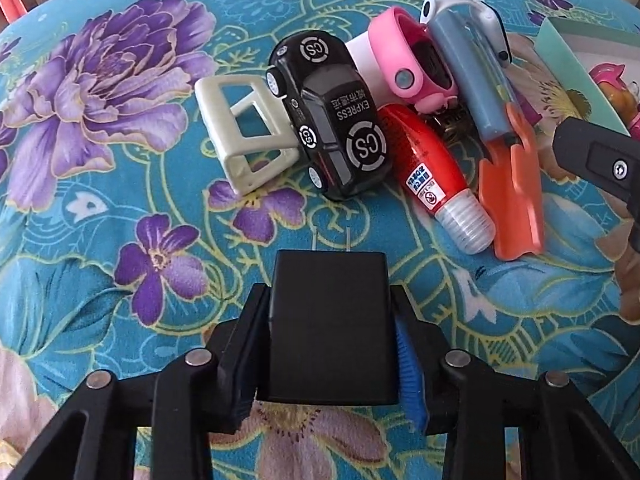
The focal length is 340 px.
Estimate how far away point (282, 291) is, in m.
0.104
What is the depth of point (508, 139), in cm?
14.5
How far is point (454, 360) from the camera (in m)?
0.073
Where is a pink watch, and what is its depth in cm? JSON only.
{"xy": [418, 77], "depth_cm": 12.4}
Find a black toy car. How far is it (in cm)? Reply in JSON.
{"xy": [313, 72], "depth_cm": 12.5}
